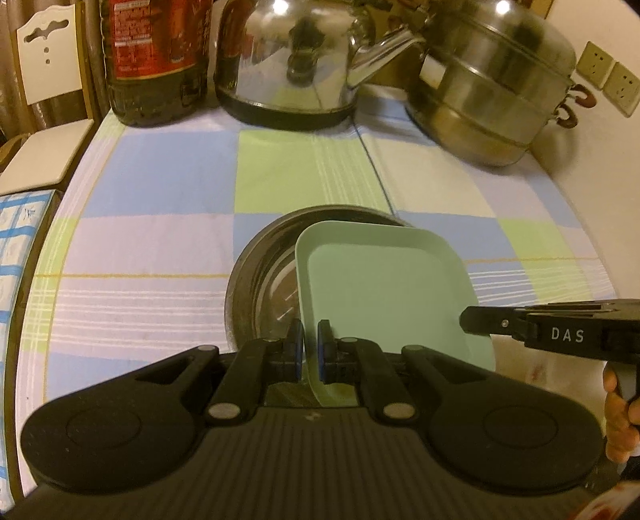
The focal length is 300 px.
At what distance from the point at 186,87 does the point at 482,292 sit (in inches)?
17.74

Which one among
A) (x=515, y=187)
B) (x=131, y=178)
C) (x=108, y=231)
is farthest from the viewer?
(x=515, y=187)

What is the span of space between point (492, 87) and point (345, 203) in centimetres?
28.2

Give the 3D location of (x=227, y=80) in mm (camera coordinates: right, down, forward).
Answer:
(-118, -235, 345)

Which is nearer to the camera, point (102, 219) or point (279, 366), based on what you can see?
point (279, 366)

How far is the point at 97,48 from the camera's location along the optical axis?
0.794 metres

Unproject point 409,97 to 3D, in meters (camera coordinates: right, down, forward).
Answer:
(0.162, -0.267, 0.443)

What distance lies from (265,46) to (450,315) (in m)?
0.357

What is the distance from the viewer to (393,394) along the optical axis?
0.216 ft

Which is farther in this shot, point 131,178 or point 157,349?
point 131,178

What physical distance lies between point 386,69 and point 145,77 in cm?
44.9

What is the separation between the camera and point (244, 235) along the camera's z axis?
10.98 inches

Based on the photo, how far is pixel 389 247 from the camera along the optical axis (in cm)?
22.3

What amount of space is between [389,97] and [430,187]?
255 mm

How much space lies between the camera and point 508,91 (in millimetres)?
312

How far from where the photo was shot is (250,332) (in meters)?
0.200

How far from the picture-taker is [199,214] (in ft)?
0.925

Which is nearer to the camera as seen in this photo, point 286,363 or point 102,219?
point 286,363

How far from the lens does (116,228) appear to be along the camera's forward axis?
25.2cm

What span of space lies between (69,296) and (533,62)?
0.614 metres

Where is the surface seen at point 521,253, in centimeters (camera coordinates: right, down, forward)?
(28.3, 0.0, 33.8)

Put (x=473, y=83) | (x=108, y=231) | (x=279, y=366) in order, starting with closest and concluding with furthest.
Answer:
1. (x=279, y=366)
2. (x=108, y=231)
3. (x=473, y=83)

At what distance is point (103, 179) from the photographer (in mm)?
283
